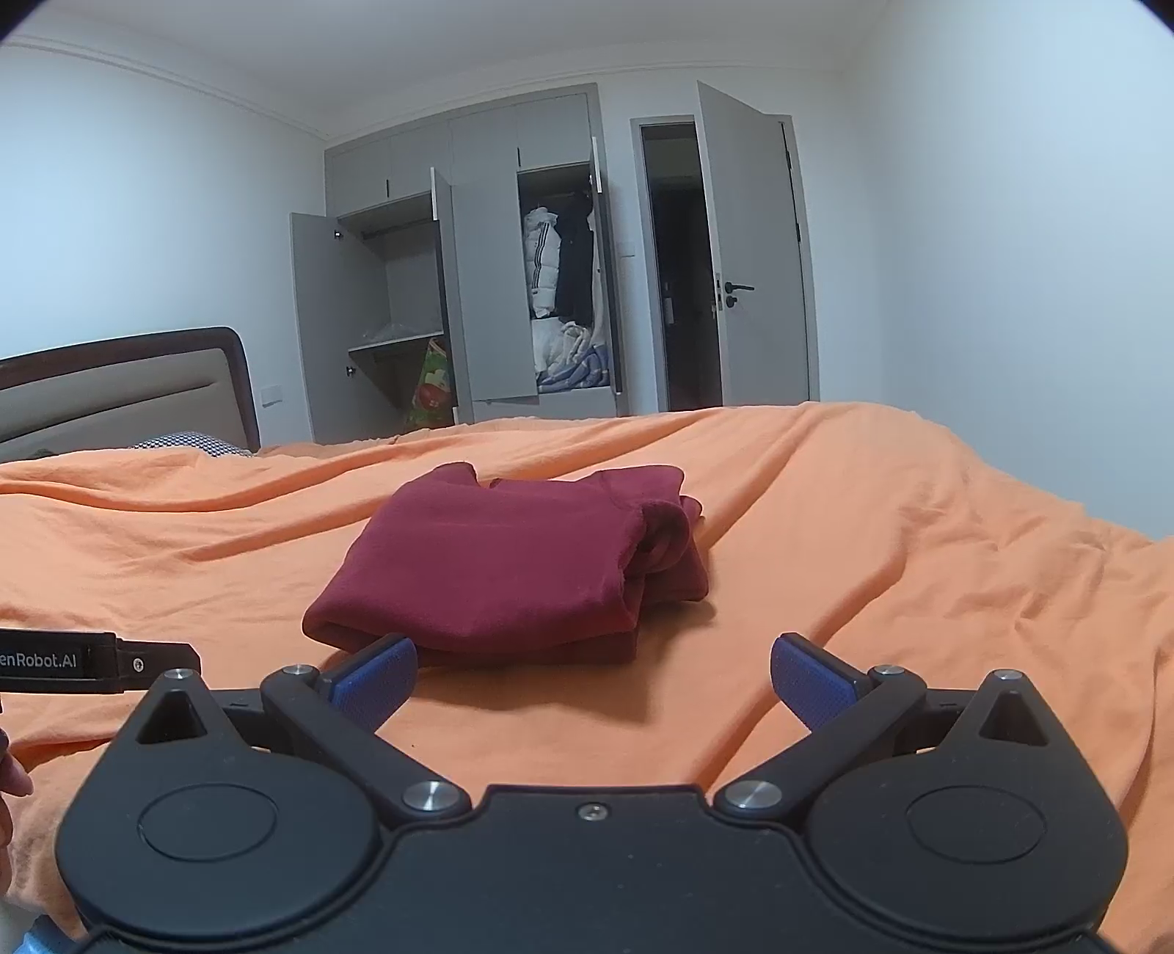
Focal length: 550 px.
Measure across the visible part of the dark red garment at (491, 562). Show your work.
Physical size ≈ 22.7 cm
Opposite edges: (343, 562), (702, 562)
Size in pixels = 702 − 343 = 359 px
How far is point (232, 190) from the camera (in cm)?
205.9
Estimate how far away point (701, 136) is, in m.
2.100
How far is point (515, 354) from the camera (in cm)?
309.5
